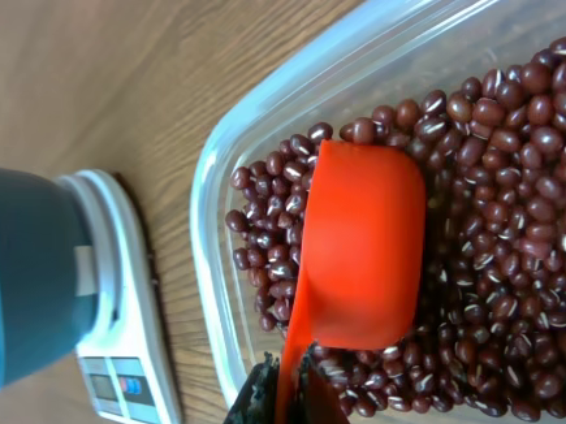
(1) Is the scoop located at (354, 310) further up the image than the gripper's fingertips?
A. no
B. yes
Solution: B. yes
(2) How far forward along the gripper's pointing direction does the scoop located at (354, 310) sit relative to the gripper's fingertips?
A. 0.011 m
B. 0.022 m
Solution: A. 0.011 m
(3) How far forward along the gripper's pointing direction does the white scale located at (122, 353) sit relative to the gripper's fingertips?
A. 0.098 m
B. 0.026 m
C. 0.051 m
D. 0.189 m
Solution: D. 0.189 m
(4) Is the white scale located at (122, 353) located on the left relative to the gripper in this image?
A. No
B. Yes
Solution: B. Yes
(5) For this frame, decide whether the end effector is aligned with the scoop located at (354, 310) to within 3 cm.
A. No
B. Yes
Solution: B. Yes
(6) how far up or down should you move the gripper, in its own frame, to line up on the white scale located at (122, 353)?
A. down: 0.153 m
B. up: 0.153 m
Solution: A. down: 0.153 m
